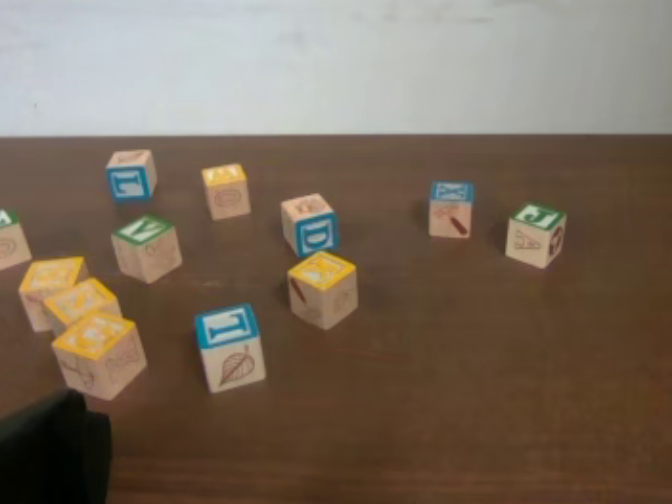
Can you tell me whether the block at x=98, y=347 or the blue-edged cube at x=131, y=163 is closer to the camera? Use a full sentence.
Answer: In this photo, of the block at x=98, y=347 and the blue-edged cube at x=131, y=163, the one closer to the camera is the block.
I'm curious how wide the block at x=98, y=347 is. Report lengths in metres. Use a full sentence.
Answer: The block at x=98, y=347 has a width of 0.045 m.
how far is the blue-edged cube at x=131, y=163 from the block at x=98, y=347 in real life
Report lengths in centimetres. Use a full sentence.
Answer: The 3D distance between the block at x=98, y=347 and the blue-edged cube at x=131, y=163 comes to 21.9 cm.
